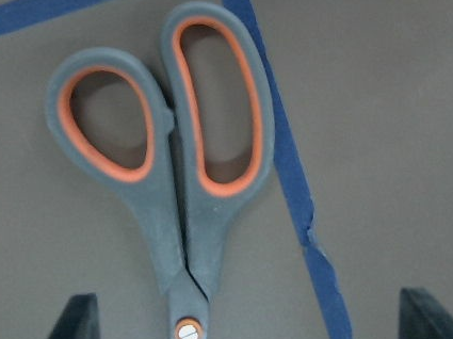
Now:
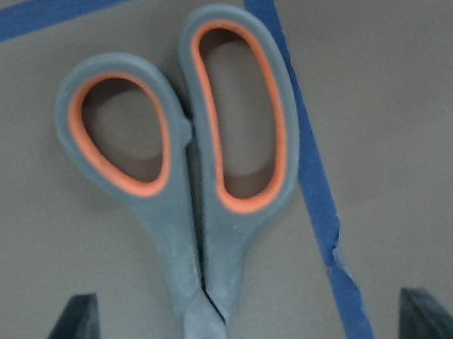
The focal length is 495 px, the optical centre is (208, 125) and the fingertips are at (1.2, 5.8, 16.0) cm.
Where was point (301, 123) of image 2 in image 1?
[276, 112]
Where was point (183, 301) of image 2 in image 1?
[168, 280]
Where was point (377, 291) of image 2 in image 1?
[350, 269]
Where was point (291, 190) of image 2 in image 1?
[267, 174]
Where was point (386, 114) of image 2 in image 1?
[356, 103]
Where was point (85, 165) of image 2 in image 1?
[74, 154]
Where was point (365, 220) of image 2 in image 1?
[337, 202]
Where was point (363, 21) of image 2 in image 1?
[333, 16]
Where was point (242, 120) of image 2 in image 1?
[221, 110]
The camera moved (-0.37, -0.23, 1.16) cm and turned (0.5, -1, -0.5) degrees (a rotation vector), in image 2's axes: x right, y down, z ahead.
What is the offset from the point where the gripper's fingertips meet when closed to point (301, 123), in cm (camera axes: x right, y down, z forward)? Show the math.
In image 1: (276, 112)
Lens distortion: small
Corrected for the turn = (276, 112) rotated by (-0.5, 1, 0.5) degrees = (285, 117)
Shift in x = 285 - 301 = -16 px
Pixels from centre = 285 - 208 = 77 px
Depth = (focal length * move right - pixels from centre * move ahead) / shift = (495 * (-0.37) - 77 * 1.16) / (-16) = (-183.15 - 89.32) / (-16) = -272.47 / (-16) = 17.0 cm
Right of the camera = (x - centre x) * depth / focal length = (301 - 208) * 17.0 / 495 = 3.2 cm
Down from the camera = (y - centre y) * depth / focal length = (123 - 125) * 17.0 / 495 = -0.1 cm
Offset = (right, down, depth) - fingertips = (3.2, -0.1, 17.0) - (1.2, 5.8, 16.0) = (2.0, -5.9, 1.0) cm
Would the fingertips close on that exact spot? no
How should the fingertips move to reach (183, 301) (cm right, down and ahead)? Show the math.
In image 1: (168, 280)
Lens distortion: small
Corrected for the turn = (168, 280) rotated by (-0.5, 1, 0.5) degrees = (175, 284)
Shift in y = 284 - 301 = -17 px
Pixels from centre = 284 - 125 = 159 px
Depth = (focal length * move down - pixels from centre * move ahead) / shift = (495 * (-0.23) - 159 * 1.16) / (-17) = (-113.85 - 184.44) / (-17) = -298.29 / (-17) = 17.5 cm
Right of the camera = (x - centre x) * depth / focal length = (183 - 208) * 17.5 / 495 = -0.9 cm
Down from the camera = (y - centre y) * depth / focal length = (301 - 125) * 17.5 / 495 = 6.2 cm
Offset = (right, down, depth) - fingertips = (-0.9, 6.2, 17.5) - (1.2, 5.8, 16.0) = (-2.1, 0.4, 1.5) cm
Would the fingertips close on that exact spot? maybe
